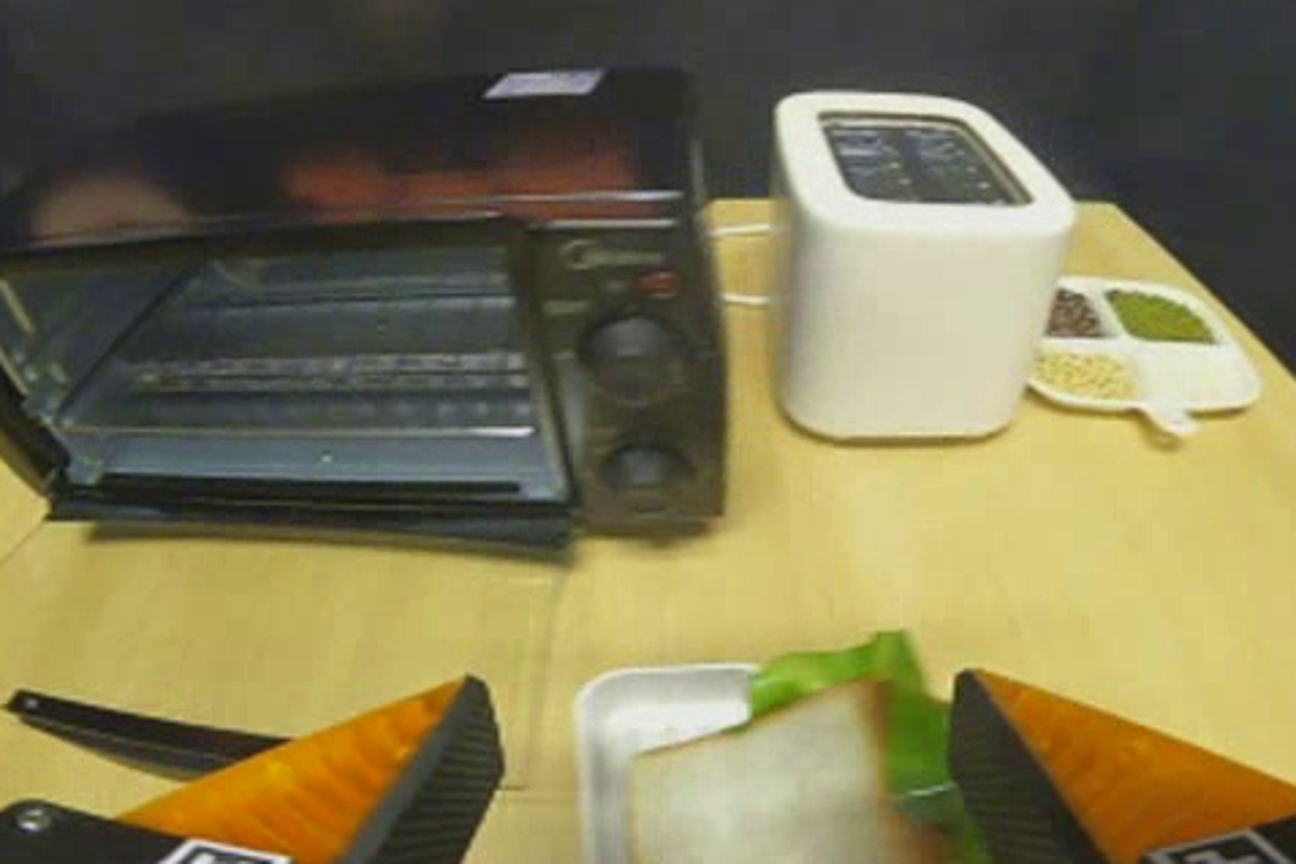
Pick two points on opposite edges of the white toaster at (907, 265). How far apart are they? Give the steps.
Real span ≈ 12.6 cm
Edges: (778, 263), (1064, 268)
Span in the image = √((1064 - 778)² + (268 - 263)²) = 286 px
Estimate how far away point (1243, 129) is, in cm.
72.2
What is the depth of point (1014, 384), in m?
0.41
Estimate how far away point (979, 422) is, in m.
0.43
